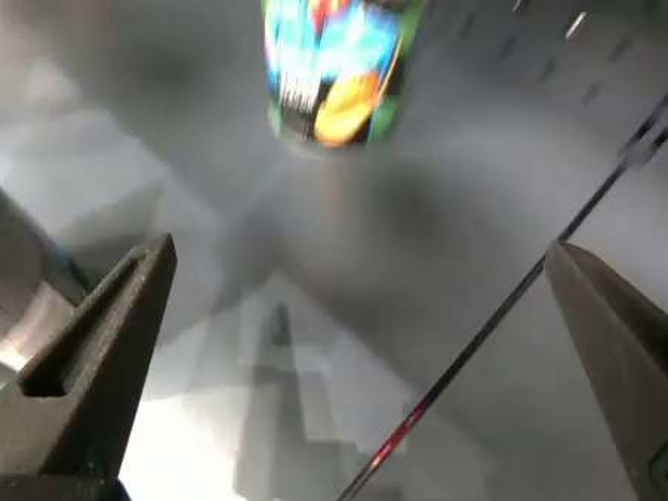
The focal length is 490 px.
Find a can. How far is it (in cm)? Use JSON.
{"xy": [339, 42], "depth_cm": 19.6}
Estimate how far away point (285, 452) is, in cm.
18.5
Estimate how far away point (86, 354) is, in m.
0.083
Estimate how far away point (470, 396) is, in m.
0.200
